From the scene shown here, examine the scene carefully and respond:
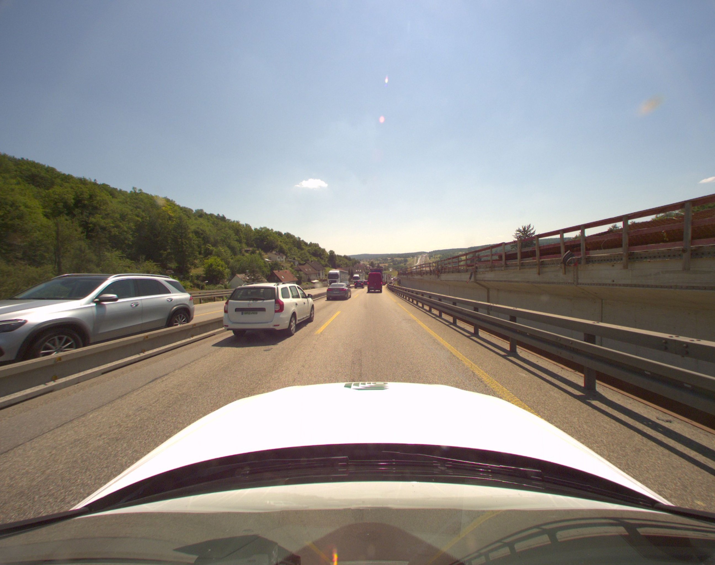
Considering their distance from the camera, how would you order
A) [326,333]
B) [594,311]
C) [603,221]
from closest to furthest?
[326,333], [603,221], [594,311]

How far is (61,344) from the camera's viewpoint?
16.2 feet

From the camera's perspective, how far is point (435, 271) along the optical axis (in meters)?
32.9

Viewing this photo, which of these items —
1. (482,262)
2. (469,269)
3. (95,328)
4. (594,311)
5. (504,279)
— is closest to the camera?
(95,328)

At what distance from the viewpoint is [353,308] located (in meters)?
15.4

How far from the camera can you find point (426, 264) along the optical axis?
3836 centimetres

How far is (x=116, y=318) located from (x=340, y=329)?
18.0 feet

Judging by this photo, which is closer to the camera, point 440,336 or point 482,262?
point 440,336

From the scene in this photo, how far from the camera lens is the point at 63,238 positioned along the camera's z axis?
152 feet

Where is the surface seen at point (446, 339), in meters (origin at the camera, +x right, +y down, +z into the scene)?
(2.19, 1.52, 7.00)

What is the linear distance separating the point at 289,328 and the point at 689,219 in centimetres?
1313

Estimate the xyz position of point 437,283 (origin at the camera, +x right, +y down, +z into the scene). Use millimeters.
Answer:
(9925, 282, 35311)

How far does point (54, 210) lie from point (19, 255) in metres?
24.6

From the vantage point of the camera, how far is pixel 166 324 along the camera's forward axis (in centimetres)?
729

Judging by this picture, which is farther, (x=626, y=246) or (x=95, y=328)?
(x=626, y=246)

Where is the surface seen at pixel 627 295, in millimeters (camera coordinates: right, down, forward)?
(9532, 527, 9612)

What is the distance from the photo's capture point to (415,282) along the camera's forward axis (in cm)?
5721

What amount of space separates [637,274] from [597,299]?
3.16m

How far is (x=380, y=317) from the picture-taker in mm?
11196

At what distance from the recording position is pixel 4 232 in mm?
39866

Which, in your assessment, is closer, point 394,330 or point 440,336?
point 440,336

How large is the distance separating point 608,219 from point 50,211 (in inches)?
3819

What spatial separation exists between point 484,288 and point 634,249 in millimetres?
13393
